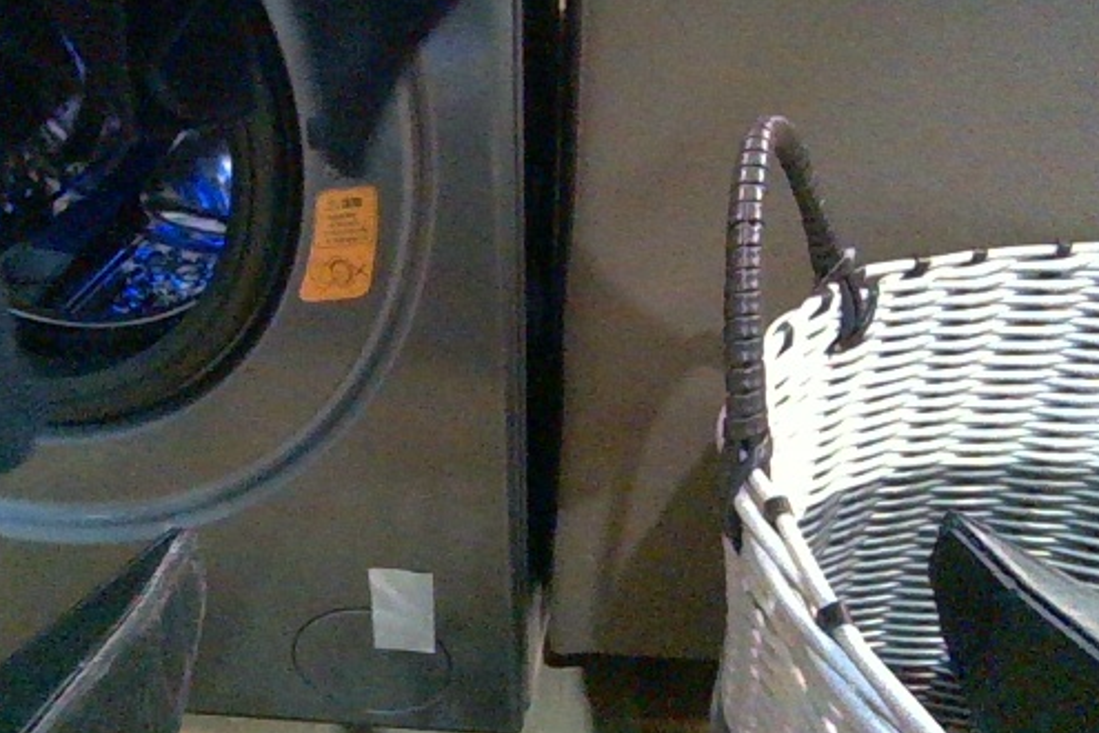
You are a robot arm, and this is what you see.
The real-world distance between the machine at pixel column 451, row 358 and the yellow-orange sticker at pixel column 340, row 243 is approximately 8.6 centimeters.
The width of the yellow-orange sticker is 3.4 centimeters.
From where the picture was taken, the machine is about 48.0 centimeters away.
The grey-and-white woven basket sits 45.6 centimeters from the camera.
